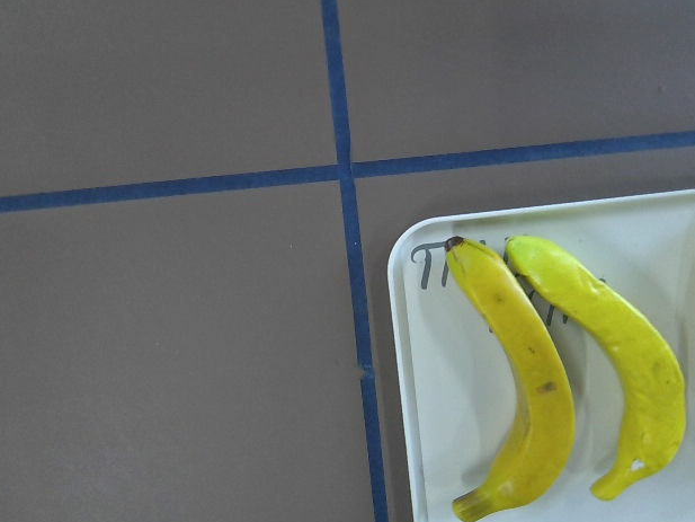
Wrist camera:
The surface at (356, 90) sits 32.6 cm from the camera.
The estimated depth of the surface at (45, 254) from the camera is 33.5 cm.
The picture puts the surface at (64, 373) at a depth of 34.8 cm.
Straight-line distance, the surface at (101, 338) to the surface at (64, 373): 3.5 cm.
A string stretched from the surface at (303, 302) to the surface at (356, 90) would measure 13.9 cm.
